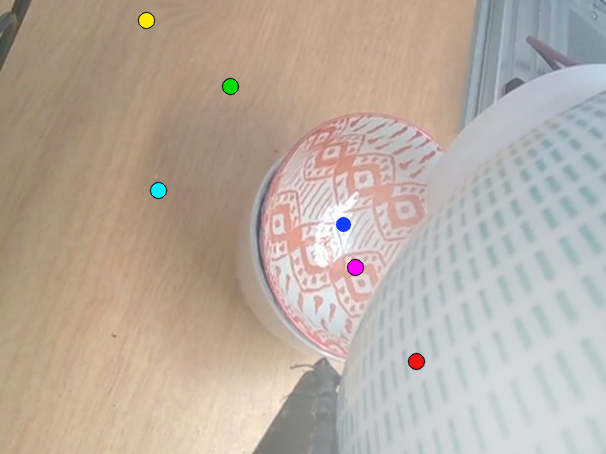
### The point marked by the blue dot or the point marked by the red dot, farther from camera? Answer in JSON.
{"estimate": "point marked by the blue dot"}

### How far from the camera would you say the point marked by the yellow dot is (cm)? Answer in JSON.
{"estimate_cm": 33.4}

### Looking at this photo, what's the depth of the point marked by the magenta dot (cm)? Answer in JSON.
{"estimate_cm": 31.9}

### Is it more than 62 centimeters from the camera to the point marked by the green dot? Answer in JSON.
{"estimate": false}

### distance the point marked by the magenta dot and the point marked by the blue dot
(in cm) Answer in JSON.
{"estimate_cm": 2.4}

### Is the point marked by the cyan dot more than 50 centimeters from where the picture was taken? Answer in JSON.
{"estimate": false}

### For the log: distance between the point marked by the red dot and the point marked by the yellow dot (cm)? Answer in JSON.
{"estimate_cm": 31.9}

